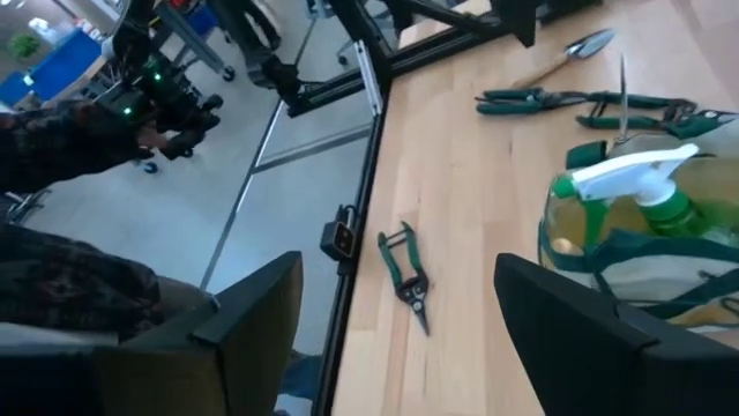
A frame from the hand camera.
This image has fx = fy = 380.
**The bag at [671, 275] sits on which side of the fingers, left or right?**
To line up with the bag, the gripper must shift right.

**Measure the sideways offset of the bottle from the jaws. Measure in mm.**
Compared with the fingertips, the bottle sits off to the side by 188 millimetres right.

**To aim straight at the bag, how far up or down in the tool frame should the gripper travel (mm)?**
The gripper's vertical error to the bag, expressed in its own frame, is 82 millimetres down.

